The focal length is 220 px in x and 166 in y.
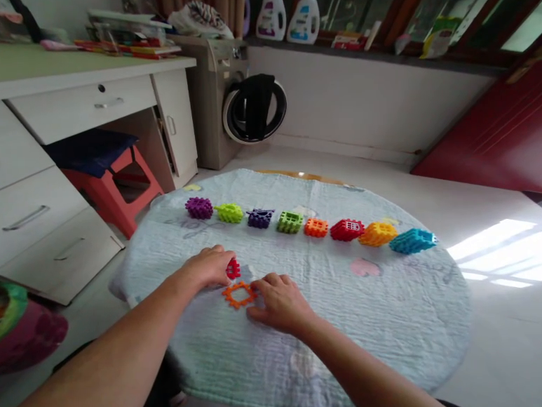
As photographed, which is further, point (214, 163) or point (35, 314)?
point (214, 163)

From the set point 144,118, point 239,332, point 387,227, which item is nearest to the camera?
point 239,332

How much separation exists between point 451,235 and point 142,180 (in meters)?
2.347

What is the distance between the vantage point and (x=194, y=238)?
19.62 inches

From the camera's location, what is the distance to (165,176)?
1.135 meters

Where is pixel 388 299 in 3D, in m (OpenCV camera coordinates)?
(0.241, 0.265, 0.444)

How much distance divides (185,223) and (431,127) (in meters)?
2.087

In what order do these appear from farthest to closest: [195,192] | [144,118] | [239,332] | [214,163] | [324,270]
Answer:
[214,163] → [144,118] → [195,192] → [324,270] → [239,332]

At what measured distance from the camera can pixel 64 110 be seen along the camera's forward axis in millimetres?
513

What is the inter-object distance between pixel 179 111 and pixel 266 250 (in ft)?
3.097

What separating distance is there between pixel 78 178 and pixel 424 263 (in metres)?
1.078

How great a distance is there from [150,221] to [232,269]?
0.265 m

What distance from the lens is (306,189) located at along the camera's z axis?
2.426 feet

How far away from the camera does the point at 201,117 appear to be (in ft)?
4.004

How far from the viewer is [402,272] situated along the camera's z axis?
0.512 m

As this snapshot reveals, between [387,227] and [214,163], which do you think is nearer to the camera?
[387,227]

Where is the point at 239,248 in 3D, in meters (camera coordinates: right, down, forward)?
(-0.074, 0.141, 0.491)

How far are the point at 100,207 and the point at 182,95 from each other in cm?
73.4

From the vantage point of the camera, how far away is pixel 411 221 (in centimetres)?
67.6

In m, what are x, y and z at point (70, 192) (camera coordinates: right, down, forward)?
(-0.569, -0.041, 0.591)

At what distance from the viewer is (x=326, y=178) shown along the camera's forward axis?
1919 mm

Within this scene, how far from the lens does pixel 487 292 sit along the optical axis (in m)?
1.026

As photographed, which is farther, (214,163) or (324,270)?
(214,163)
